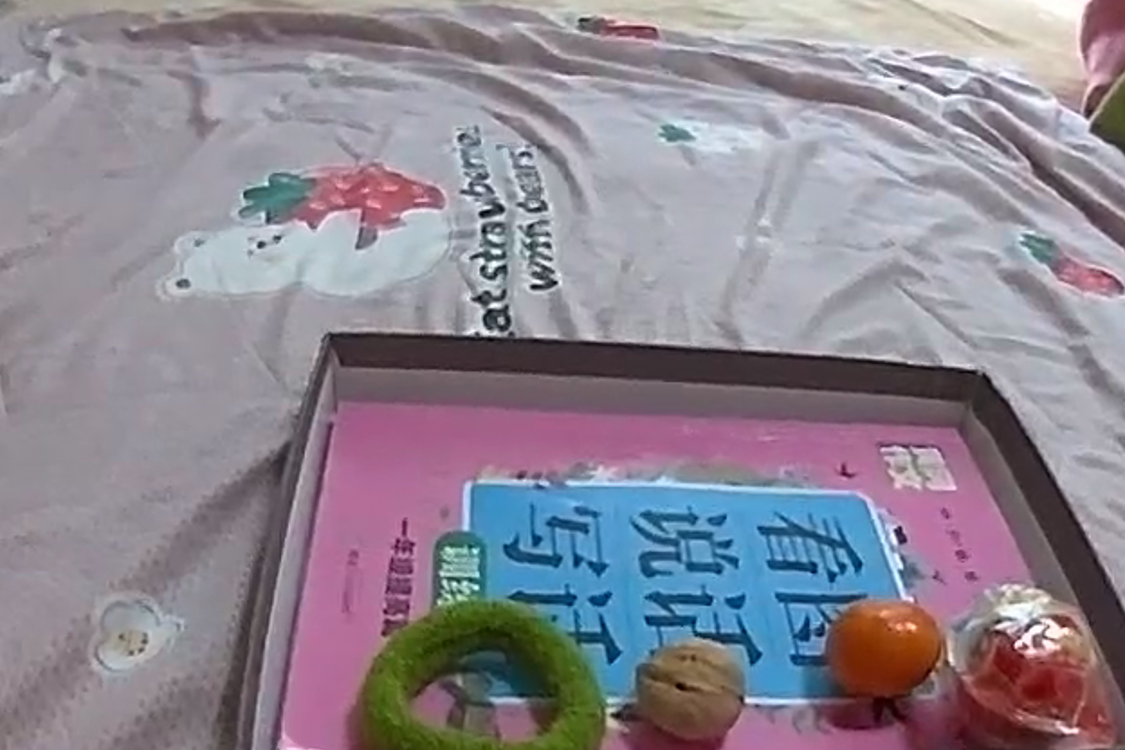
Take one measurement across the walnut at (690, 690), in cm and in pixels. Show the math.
Actual span ≈ 3.5 cm
Opposite edges: (633, 683), (744, 697)
Span in the image = sqrt((744 - 633)^2 + (697 - 683)^2) = 112 px
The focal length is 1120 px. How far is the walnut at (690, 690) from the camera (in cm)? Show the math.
Distance = focal length * actual span / span in the image = 1120 * 3.5 / 112 = 35.0 cm
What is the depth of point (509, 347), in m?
0.48
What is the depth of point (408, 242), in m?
0.59
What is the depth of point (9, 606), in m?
0.35
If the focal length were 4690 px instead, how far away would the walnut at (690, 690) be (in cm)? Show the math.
Distance = focal length * actual span / span in the image = 4690 * 3.5 / 112 = 146.6 cm
